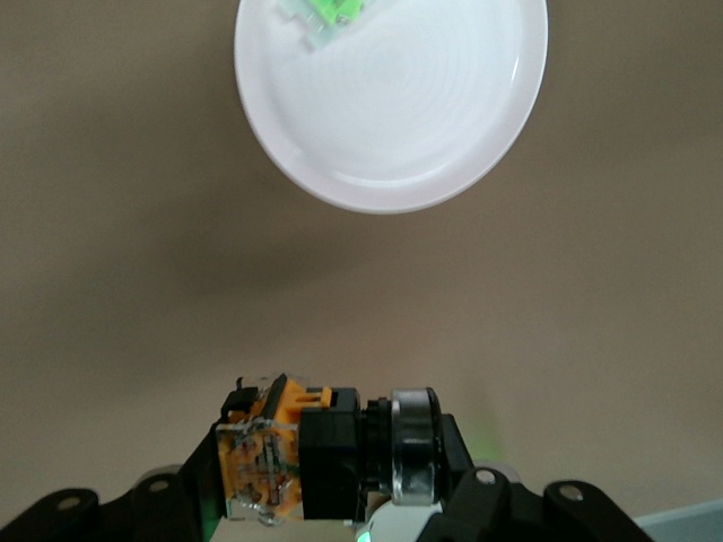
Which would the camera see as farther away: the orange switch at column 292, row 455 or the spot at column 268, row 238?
the spot at column 268, row 238
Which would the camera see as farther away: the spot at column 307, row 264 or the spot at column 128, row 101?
the spot at column 307, row 264
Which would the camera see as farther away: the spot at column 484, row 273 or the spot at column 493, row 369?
the spot at column 493, row 369
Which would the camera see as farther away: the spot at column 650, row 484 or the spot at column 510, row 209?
the spot at column 650, row 484
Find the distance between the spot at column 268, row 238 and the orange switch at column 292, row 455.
~229 mm
